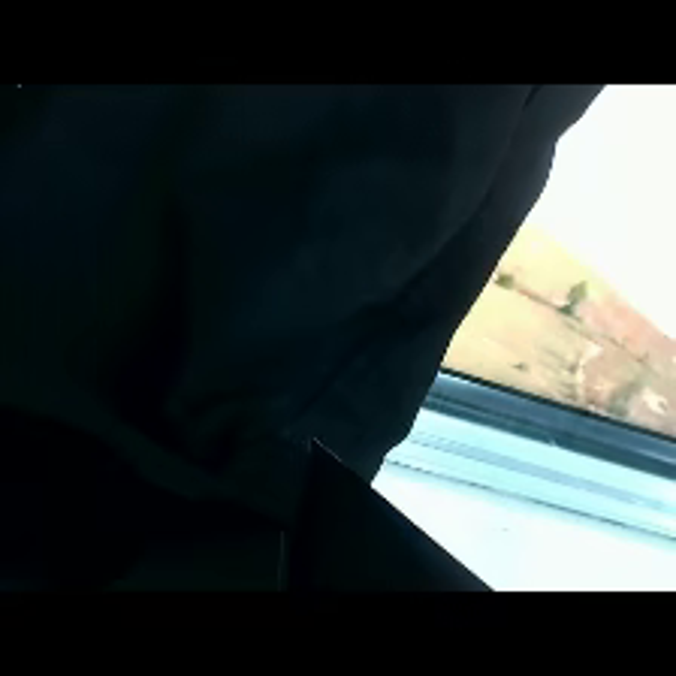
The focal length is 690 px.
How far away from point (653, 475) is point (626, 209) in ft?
0.571

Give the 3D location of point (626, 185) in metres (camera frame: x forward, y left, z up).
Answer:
(0.356, -0.171, 0.097)

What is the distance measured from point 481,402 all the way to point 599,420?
0.241 ft

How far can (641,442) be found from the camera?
42.5 centimetres

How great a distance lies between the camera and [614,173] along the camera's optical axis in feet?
1.160

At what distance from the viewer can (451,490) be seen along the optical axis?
437mm

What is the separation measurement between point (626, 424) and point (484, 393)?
90 mm

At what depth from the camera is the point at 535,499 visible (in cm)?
44.0

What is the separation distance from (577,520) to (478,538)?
0.212 ft

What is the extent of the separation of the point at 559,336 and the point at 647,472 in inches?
4.51

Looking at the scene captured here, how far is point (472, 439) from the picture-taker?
423 millimetres

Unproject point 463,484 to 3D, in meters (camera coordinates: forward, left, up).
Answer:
(0.435, -0.107, -0.070)

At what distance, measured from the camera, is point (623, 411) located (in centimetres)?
41.6

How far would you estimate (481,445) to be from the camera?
1.392ft

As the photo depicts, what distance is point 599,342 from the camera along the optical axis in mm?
396

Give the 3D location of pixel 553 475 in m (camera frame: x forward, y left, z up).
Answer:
(0.433, -0.163, -0.064)

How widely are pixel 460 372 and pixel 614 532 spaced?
15.9 centimetres

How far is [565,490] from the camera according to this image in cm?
43.8
